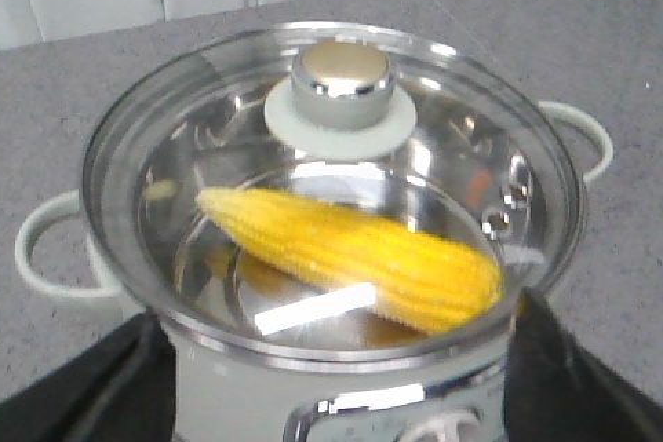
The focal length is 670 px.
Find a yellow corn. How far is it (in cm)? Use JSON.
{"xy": [433, 284], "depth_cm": 33.8}
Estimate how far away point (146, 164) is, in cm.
34.2
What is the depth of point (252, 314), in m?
0.37
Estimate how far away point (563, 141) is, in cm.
35.3
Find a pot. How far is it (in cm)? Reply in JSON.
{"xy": [370, 119], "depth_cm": 29.1}
